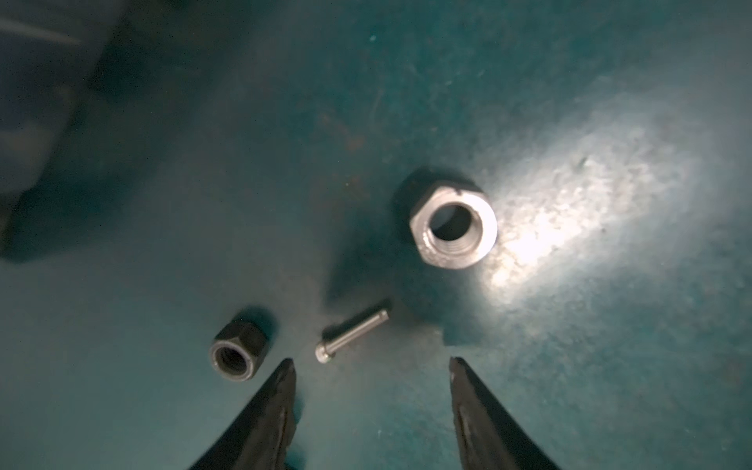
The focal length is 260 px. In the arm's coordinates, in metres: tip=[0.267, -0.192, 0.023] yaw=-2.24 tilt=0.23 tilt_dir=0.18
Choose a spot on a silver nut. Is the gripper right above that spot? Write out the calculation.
Silver nut: at (455, 250)
Where the gripper would land: (377, 341)
Offset right in the image ≈ 0.027 m
Offset up in the image ≈ 0.045 m
Image right, in the arm's axes = (cos(yaw), sin(yaw)) = (cos(-2.24), sin(-2.24)) = (-0.620, -0.784)
Image up, in the arm's axes = (-sin(yaw), cos(yaw)) = (0.784, -0.620)
Move = offset right * image right + offset up * image up = 0.027 * (-0.620, -0.784) + 0.045 * (0.784, -0.620) = (0.019, -0.049) m
New position = tip + move = (0.267, -0.192) + (0.019, -0.049) = (0.286, -0.241) m
Length of the move = sqrt(0.019^2 + (-0.049)^2) = 0.053 m
Lined up (within 0.02 m)? 0.053 >= 0.02, so no
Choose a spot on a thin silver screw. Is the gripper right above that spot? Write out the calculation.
Thin silver screw: at (327, 348)
Where the gripper would land: (377, 341)
Offset right in the image ≈ -0.020 m
Offset up in the image ≈ -0.002 m
Image right, in the arm's axes = (cos(yaw), sin(yaw)) = (cos(-2.24), sin(-2.24)) = (-0.620, -0.784)
Image up, in the arm's axes = (-sin(yaw), cos(yaw)) = (0.784, -0.620)
Move = offset right * image right + offset up * image up = -0.020 * (-0.620, -0.784) + (-0.002) * (0.784, -0.620) = (0.011, 0.017) m
New position = tip + move = (0.267, -0.192) + (0.011, 0.017) = (0.278, -0.175) m
Length of the move = sqrt(0.011^2 + 0.017^2) = 0.02025 m
Lined up (within 0.02 m)? 0.02025 >= 0.02, so no
